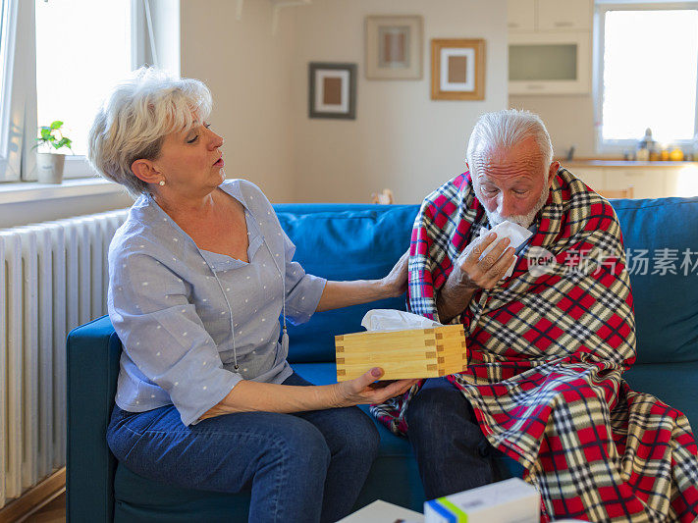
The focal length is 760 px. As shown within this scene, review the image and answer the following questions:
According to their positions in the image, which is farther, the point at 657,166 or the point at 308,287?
the point at 657,166

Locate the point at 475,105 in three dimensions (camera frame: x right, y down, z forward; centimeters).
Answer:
(88, -109, 530)

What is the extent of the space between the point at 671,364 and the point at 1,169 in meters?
2.07

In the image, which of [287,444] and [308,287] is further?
[308,287]

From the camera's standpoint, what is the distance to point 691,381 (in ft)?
6.57

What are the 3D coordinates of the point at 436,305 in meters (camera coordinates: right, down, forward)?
(0.21, 0.11, 1.84)

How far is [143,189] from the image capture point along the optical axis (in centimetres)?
174

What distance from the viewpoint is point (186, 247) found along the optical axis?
1.65m

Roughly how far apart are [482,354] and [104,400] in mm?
868

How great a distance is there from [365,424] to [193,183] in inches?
25.4

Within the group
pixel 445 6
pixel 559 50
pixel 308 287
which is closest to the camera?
pixel 308 287

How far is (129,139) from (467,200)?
819mm

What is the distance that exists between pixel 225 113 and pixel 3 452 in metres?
2.23

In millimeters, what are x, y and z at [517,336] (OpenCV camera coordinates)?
(399, 176, 1792)

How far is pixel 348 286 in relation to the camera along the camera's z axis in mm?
2018

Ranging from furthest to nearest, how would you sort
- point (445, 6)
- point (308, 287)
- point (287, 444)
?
point (445, 6) > point (308, 287) > point (287, 444)

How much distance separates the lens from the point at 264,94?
15.0ft

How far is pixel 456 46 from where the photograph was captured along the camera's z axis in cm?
527

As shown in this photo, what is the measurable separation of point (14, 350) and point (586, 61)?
568cm

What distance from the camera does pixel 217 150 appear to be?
1.71 meters

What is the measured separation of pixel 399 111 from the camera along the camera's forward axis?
5358mm

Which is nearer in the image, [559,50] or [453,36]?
[453,36]

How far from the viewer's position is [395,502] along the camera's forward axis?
1.68 metres
